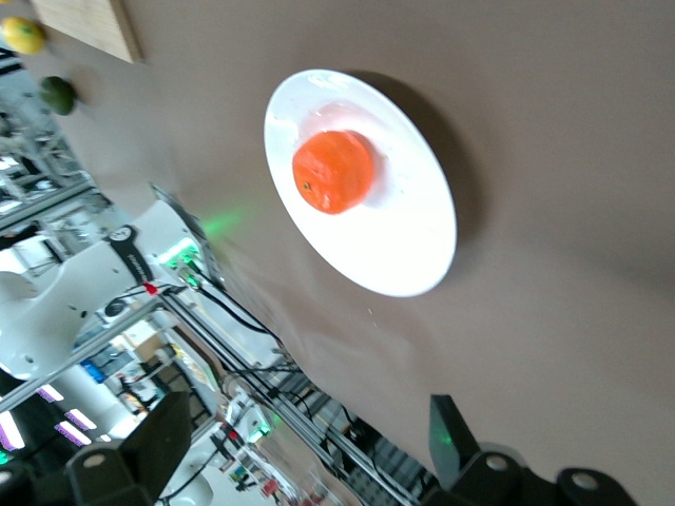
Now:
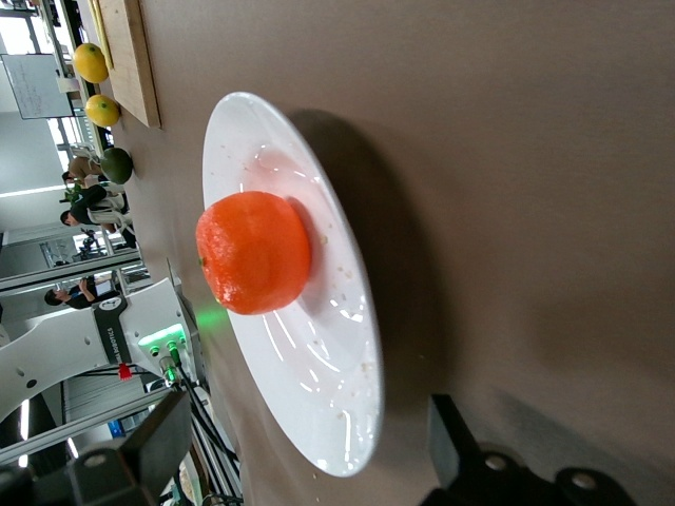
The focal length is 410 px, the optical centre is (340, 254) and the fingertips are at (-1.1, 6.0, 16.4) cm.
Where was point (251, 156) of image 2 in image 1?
[318, 106]
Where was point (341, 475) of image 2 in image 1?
[412, 295]
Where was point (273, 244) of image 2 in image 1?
[357, 166]
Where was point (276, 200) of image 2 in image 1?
[346, 136]
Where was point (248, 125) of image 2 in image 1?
[325, 88]
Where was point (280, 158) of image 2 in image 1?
[344, 106]
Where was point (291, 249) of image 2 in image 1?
[366, 167]
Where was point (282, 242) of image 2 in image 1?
[361, 164]
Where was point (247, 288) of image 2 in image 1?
[344, 197]
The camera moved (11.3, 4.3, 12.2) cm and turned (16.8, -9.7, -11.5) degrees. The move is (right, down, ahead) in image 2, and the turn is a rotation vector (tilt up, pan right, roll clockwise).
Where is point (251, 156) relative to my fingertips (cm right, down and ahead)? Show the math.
In image 1: (318, 106)
Lens distortion: small
Corrected for the turn = (318, 106) rotated by (-16.8, 9.7, 11.5) degrees = (404, 236)
Parallax in x = 404 - 251 = 153 px
Pixels from centre = 404 - 340 = 64 px
Depth = (focal length * move right - pixels from centre * move ahead) / parallax = (410 * 11.3 - 64 * 12.2) / 153 = (4633 - 780.8) / 153 = 3852.2 / 153 = 25.2 cm
Right of the camera = (x - centre x) * depth / focal length = (251 - 340) * 25.2 / 410 = -5.5 cm
Down from the camera = (y - centre y) * depth / focal length = (156 - 254) * 25.2 / 410 = -6.0 cm
Offset = (right, down, depth) - fingertips = (-5.5, -6.0, 25.2) - (-1.1, 6.0, 16.4) = (-4.4, -12.0, 8.8) cm
Would the fingertips close on that exact spot? no
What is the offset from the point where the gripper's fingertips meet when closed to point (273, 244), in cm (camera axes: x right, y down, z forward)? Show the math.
In image 1: (357, 166)
Lens distortion: small
Corrected for the turn = (357, 166) rotated by (-16.8, 9.7, 11.5) degrees = (432, 299)
Parallax in x = 432 - 273 = 159 px
Pixels from centre = 432 - 340 = 92 px
Depth = (focal length * move right - pixels from centre * move ahead) / parallax = (410 * 11.3 - 92 * 12.2) / 159 = (4633 - 1122.4) / 159 = 3510.6 / 159 = 22.1 cm
Right of the camera = (x - centre x) * depth / focal length = (273 - 340) * 22.1 / 410 = -3.6 cm
Down from the camera = (y - centre y) * depth / focal length = (244 - 254) * 22.1 / 410 = -0.5 cm
Offset = (right, down, depth) - fingertips = (-3.6, -0.5, 22.1) - (-1.1, 6.0, 16.4) = (-2.5, -6.5, 5.7) cm
Would the fingertips close on that exact spot? no
